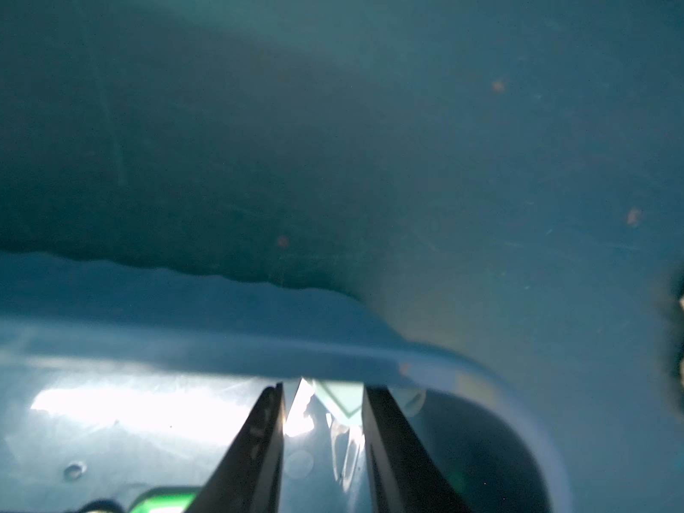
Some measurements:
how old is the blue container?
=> can't tell from the photo
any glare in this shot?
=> Yes, there's a bright blown-out reflection at the lower left.
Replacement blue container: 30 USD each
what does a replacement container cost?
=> 30 USD each
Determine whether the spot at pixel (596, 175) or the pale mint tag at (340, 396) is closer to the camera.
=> pale mint tag at (340, 396)
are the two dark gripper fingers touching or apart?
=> apart, with a gap
